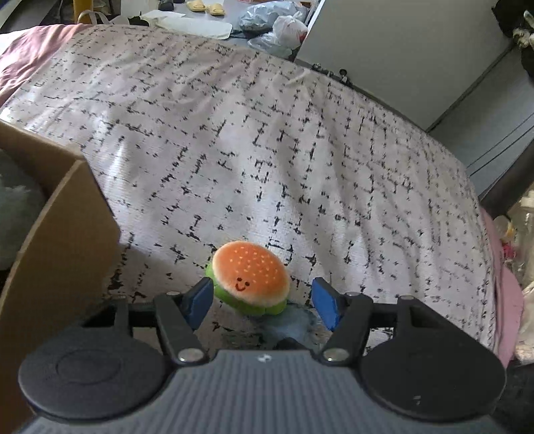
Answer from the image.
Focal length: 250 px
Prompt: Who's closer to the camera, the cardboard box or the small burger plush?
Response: The cardboard box

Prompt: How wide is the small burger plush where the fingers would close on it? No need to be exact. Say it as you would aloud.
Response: Six centimetres

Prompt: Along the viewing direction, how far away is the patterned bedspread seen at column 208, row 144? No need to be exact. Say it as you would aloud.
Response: Twenty-four centimetres

